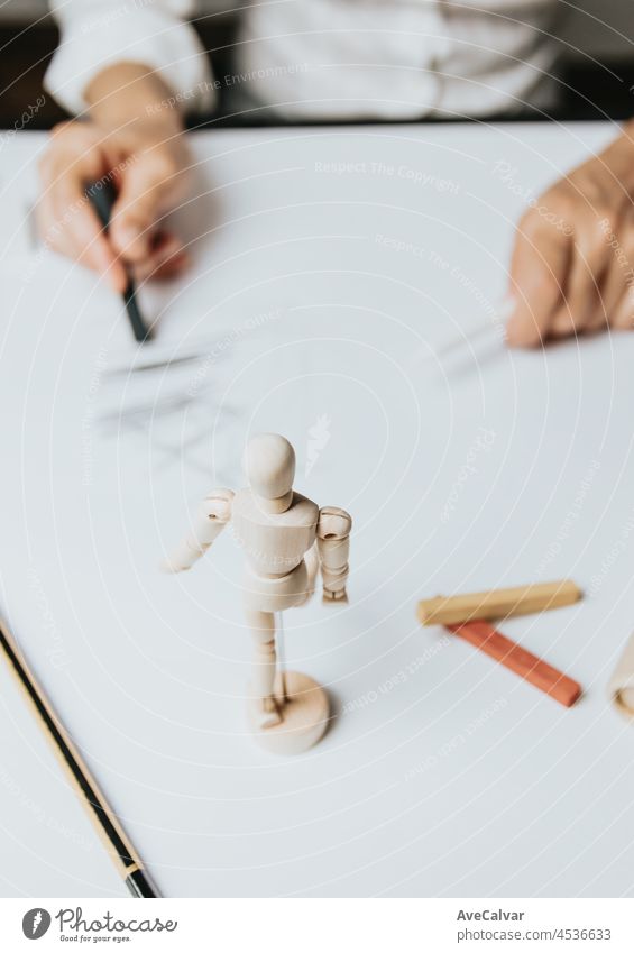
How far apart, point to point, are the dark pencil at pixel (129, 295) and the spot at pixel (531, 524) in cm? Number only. 24
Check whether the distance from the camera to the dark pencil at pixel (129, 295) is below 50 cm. No.
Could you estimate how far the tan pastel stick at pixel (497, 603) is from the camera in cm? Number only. 63
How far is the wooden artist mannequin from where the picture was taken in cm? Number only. 56
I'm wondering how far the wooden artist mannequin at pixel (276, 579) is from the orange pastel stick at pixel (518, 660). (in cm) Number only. 13
